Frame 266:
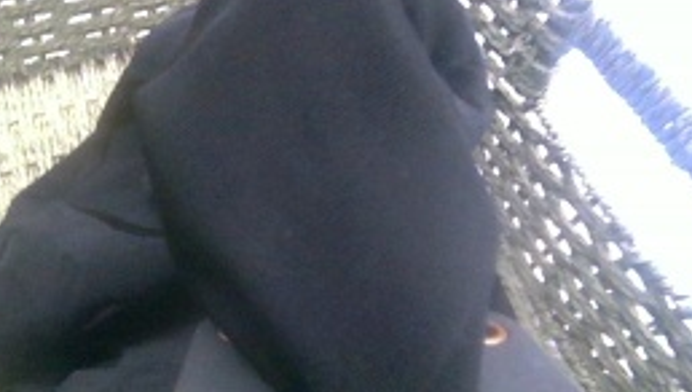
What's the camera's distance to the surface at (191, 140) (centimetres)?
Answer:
7.1 centimeters
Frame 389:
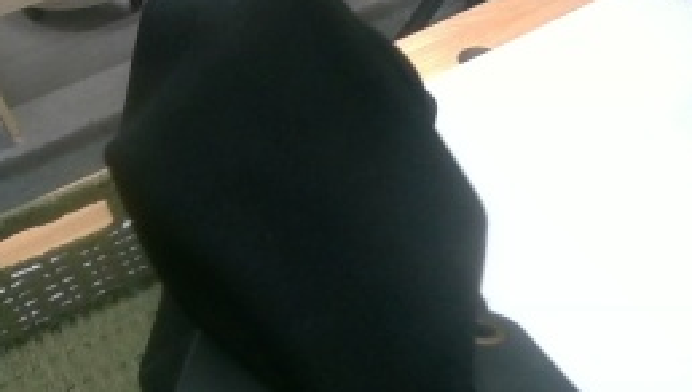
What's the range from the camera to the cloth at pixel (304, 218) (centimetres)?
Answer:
6.9 centimeters
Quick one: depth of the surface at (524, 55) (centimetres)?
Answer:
65.5 centimeters
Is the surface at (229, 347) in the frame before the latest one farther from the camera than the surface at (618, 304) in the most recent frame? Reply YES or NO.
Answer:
NO
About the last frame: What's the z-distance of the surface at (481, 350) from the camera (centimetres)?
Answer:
7.7 centimeters
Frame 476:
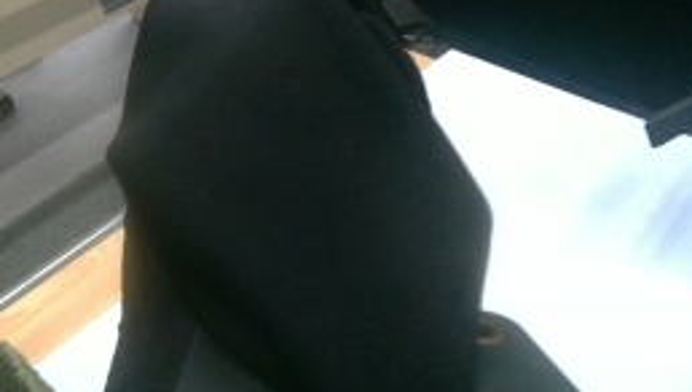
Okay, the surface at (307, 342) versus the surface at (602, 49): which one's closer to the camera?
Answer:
the surface at (307, 342)
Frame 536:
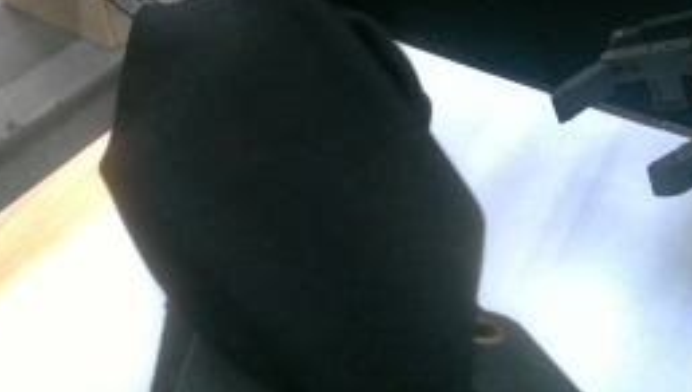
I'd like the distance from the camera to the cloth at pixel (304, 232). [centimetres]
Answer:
6.8 centimeters
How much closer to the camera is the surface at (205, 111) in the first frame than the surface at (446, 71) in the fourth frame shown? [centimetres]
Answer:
54.9 centimeters
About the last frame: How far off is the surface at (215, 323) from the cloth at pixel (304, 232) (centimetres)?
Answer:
1.6 centimeters
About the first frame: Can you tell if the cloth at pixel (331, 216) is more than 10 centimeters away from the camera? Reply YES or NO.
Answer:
NO
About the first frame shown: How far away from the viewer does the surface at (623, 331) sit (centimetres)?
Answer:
21.0 centimeters
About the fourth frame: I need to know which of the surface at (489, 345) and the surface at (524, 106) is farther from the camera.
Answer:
the surface at (524, 106)
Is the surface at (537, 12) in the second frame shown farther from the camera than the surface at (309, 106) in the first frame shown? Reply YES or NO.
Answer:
YES
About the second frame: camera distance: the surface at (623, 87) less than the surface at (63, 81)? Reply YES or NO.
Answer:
YES
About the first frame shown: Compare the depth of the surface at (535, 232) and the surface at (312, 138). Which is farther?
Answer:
the surface at (535, 232)
